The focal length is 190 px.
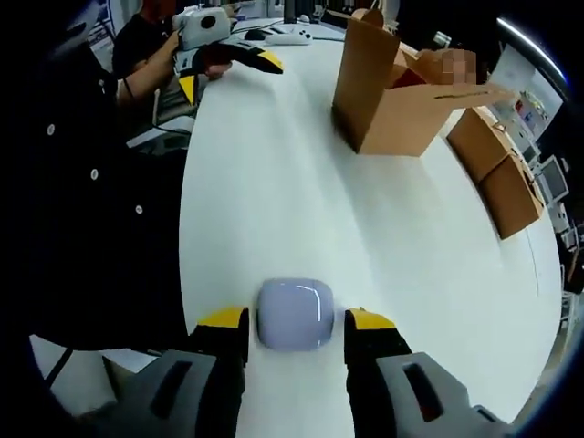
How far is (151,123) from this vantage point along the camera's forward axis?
21.69 inches

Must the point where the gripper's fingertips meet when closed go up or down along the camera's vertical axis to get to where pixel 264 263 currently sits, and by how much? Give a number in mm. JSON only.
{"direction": "up", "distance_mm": 23}

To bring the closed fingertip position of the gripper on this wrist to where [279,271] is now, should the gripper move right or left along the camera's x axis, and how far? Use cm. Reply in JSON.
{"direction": "left", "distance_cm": 2.4}

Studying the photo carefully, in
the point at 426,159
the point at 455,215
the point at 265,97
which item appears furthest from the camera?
the point at 265,97

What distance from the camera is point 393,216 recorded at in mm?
162

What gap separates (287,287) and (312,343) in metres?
0.04

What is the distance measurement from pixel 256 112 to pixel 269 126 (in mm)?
35

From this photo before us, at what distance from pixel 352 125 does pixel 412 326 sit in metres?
0.20

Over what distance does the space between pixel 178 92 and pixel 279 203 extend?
860 millimetres

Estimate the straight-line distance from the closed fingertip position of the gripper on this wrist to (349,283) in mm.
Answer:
31

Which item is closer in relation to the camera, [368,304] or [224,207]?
[368,304]

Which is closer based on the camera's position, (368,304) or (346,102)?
(368,304)

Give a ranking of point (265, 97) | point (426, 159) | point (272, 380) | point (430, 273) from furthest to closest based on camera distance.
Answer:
point (265, 97), point (426, 159), point (430, 273), point (272, 380)

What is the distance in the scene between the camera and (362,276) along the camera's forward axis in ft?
0.46

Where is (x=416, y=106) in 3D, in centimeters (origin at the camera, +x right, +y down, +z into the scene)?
(10.9, -10.3, 12.7)

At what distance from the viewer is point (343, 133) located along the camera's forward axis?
20.3 centimetres

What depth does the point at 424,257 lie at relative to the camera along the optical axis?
147 mm

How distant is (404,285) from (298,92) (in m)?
0.27

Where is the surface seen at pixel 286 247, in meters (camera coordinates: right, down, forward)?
(-0.008, 0.021, 0.146)

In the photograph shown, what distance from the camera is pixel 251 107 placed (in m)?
0.22

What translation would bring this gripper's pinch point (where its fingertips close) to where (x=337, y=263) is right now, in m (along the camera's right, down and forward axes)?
(0.020, -0.022, 0.015)

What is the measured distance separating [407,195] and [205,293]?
0.670ft

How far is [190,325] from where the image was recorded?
115 mm

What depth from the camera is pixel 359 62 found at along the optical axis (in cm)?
12.9

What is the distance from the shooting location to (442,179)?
0.19 meters

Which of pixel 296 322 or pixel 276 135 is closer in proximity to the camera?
pixel 296 322

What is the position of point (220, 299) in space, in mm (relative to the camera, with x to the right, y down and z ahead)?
(-56, 60, 126)
